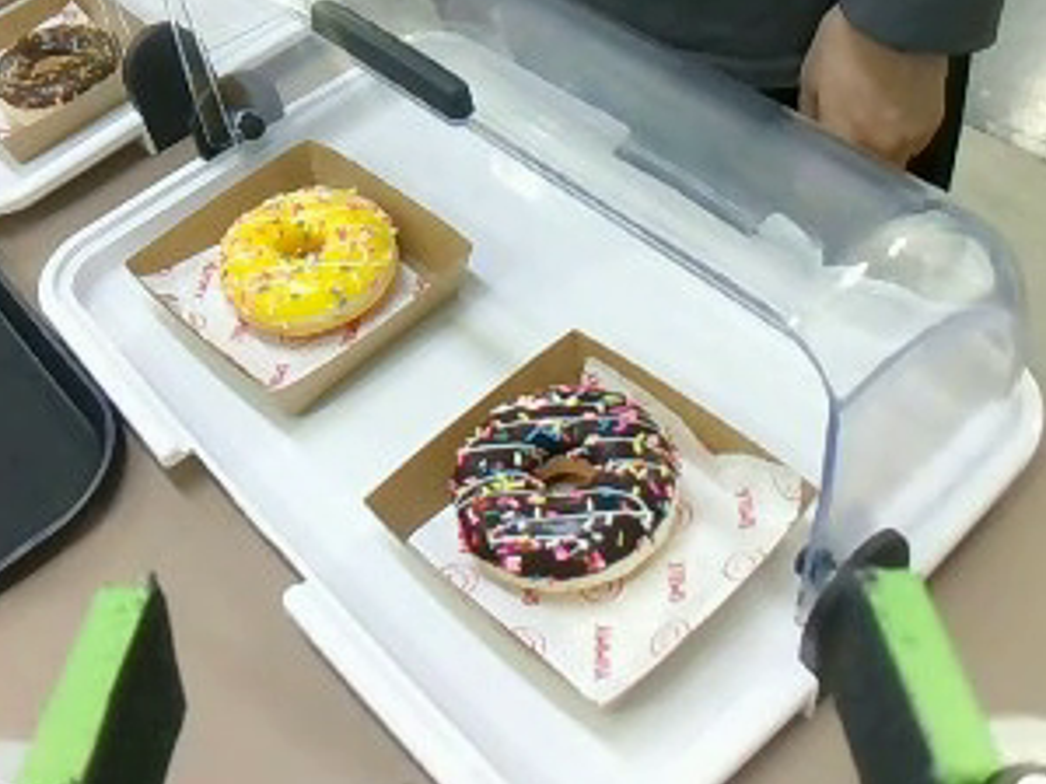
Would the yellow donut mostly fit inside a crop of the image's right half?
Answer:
no
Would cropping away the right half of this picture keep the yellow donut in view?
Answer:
yes
